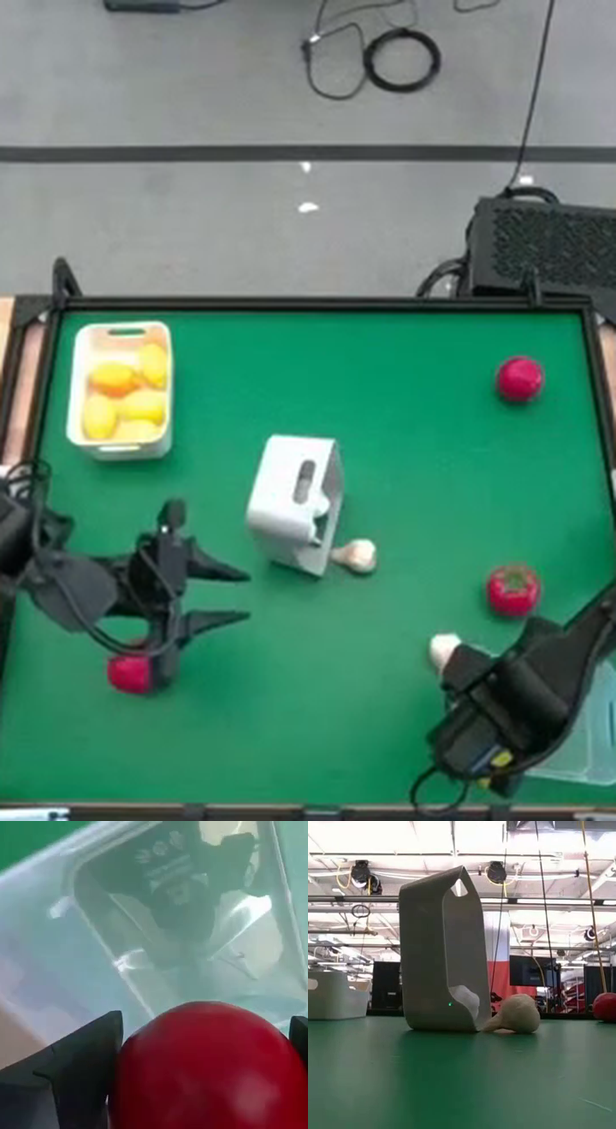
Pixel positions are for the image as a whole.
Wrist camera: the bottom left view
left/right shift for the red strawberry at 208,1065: Left: 0.004 meters
